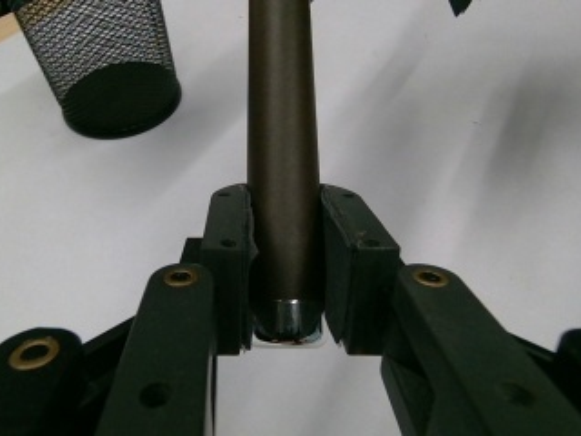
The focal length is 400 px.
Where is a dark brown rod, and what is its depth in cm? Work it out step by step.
Location: (284, 175)
Edges: (247, 171), (318, 169)
Size in the image = sqrt((318 - 247)**2 + (171 - 169)**2) = 71 px
Physical size ~ 1.7 cm
Distance from the camera = focal length * physical size / size in the image = 400 * 1.7 / 71 = 9.6 cm
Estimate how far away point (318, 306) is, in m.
0.084
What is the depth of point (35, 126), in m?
0.269
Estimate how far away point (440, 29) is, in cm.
32.4
